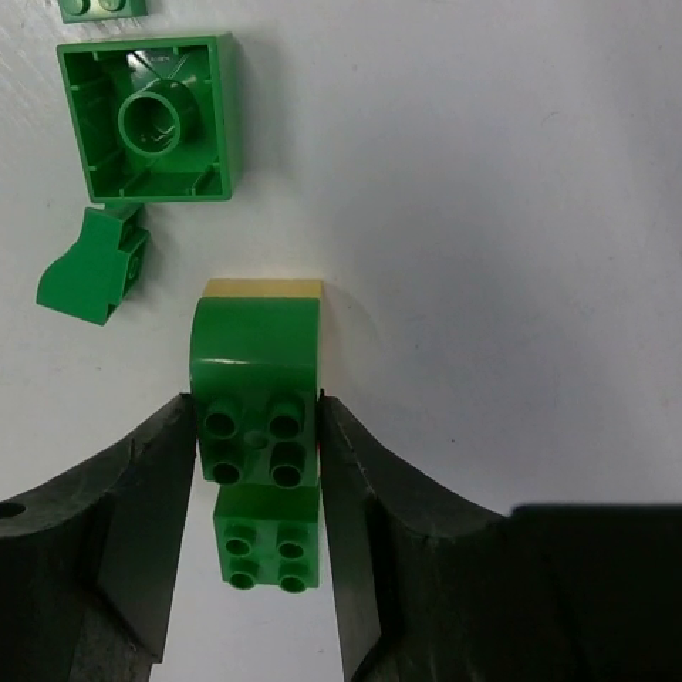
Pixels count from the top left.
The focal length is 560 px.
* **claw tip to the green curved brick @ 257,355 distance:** 2.0 cm
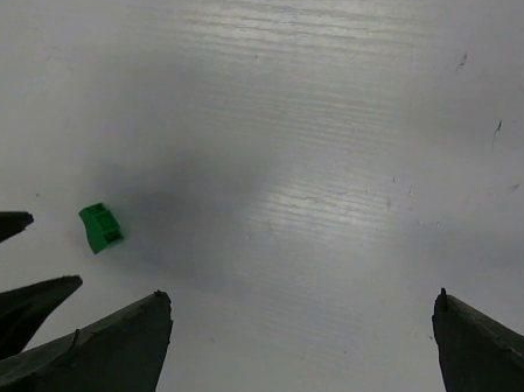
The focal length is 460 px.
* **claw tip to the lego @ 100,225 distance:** 23.8 cm
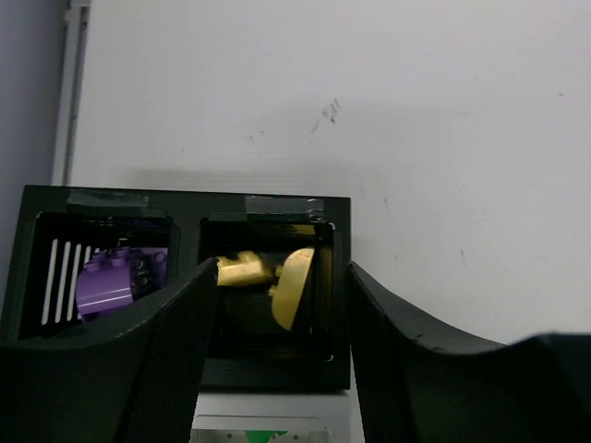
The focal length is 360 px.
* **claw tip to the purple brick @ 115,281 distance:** 13.1 cm
